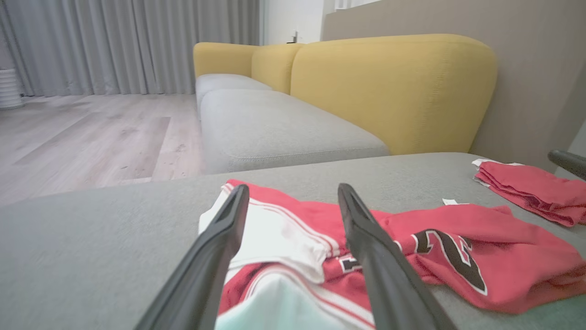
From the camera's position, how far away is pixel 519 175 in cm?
38.0

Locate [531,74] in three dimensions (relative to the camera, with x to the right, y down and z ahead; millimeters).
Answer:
(721, -303, 628)

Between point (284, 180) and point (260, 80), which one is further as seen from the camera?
point (260, 80)

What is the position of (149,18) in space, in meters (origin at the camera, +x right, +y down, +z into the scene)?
(-1.764, -1.931, 2.656)

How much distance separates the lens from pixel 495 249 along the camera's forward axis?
23.5 cm

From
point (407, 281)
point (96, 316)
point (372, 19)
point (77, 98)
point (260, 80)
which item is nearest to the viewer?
point (407, 281)

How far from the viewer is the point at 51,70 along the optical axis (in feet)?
8.158

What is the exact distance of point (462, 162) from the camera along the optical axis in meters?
0.515

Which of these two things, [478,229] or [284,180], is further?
[284,180]

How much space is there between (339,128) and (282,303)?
677 millimetres

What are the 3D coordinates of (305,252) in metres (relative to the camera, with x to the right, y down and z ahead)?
(0.011, 0.065, 0.185)

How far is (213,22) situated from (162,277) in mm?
3601

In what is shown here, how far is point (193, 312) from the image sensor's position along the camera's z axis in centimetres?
5.4

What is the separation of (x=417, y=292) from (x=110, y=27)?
3.781m

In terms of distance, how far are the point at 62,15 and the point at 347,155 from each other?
3.682 metres

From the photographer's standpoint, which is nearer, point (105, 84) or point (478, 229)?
point (478, 229)

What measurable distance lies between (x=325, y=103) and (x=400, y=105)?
1.620ft

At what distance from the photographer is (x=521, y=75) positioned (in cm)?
65.3

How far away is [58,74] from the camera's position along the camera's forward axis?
253.0cm

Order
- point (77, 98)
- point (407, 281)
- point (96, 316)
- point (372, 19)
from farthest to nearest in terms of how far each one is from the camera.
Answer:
point (77, 98) > point (372, 19) > point (96, 316) > point (407, 281)

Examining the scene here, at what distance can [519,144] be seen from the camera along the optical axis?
67.9 cm

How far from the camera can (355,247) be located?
0.084m

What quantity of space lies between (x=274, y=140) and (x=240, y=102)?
0.470 m
